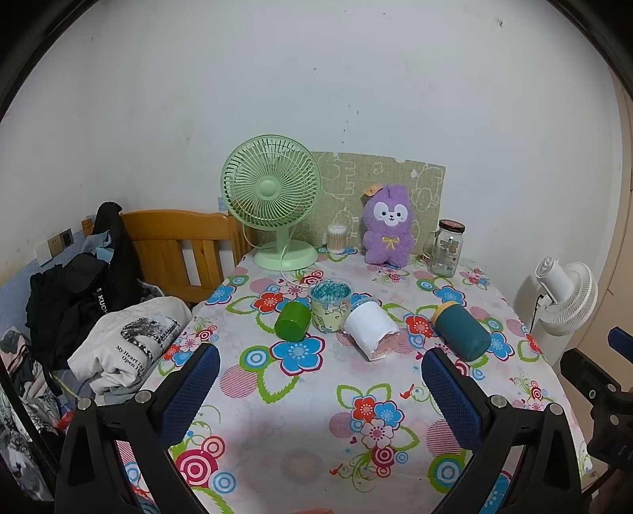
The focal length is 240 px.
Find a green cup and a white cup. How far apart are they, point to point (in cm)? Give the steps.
Green cup: pixel (291, 320), depth ≈ 37.0 cm
White cup: pixel (370, 330), depth ≈ 33.8 cm
Difference in the image plane ≈ 11.7 cm
Depth difference = 37.0 - 33.8 = 3.2 cm
Straight-line distance = sqrt(difference in the image plane^2 + depth difference^2) = sqrt(11.7^2 + 3.2^2) = 12.1 cm
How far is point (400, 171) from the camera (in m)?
0.62
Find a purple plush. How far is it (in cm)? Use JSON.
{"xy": [387, 229], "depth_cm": 60.6}
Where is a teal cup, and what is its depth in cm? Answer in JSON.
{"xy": [461, 331], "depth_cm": 34.5}
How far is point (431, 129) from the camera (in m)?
0.55
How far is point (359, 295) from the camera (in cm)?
51.9
